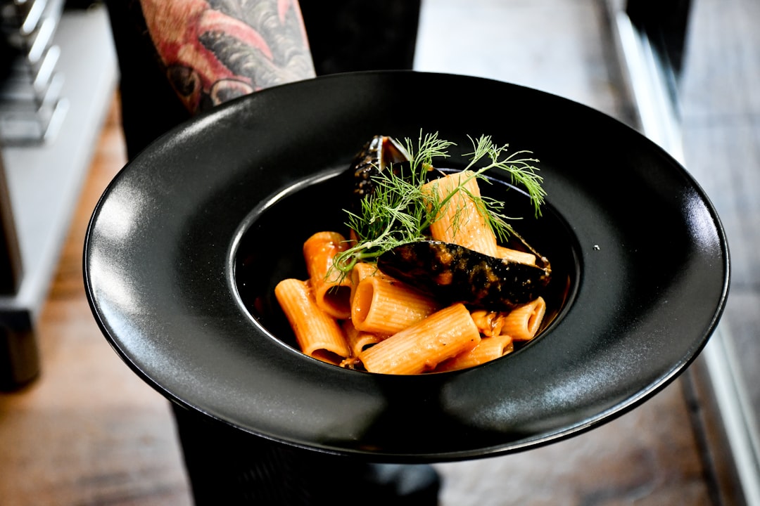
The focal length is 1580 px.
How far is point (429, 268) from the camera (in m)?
0.61
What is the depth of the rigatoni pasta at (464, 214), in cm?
61.5
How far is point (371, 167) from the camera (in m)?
0.62
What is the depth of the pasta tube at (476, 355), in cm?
59.8
